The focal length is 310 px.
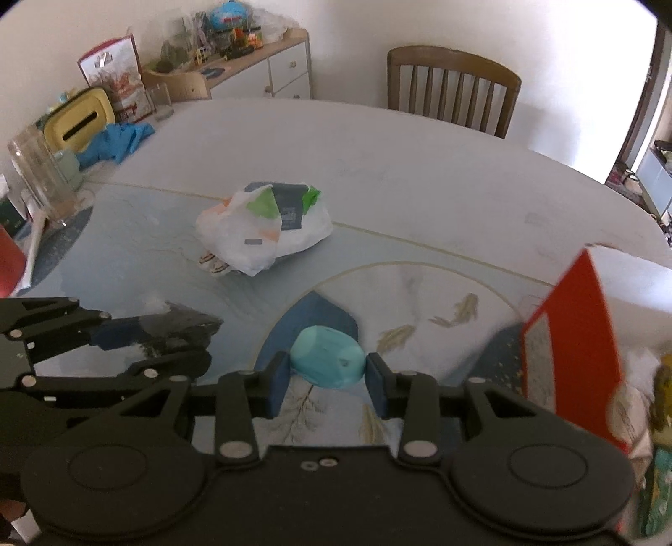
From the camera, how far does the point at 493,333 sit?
0.783ft

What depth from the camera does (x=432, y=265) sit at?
0.927 feet

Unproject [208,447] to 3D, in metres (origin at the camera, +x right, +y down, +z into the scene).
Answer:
(-0.090, 0.119, 0.196)

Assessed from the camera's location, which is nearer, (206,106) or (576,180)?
(576,180)

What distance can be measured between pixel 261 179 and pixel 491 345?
318 millimetres

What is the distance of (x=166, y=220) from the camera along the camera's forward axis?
341mm

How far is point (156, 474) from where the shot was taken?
43mm

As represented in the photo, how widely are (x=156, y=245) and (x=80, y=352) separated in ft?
0.49

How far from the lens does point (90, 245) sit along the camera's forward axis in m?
0.33

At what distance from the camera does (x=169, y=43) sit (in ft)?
2.07

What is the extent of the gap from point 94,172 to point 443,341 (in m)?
0.65

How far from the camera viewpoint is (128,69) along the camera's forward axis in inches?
18.22

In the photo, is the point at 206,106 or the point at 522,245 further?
the point at 206,106

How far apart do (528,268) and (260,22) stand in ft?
3.76

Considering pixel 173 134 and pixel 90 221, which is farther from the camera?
pixel 173 134

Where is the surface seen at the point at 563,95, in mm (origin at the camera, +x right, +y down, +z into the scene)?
(835, -684, 721)

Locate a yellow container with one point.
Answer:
(80,122)

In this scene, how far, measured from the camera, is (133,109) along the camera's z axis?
0.54m

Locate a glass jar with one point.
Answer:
[42,177]
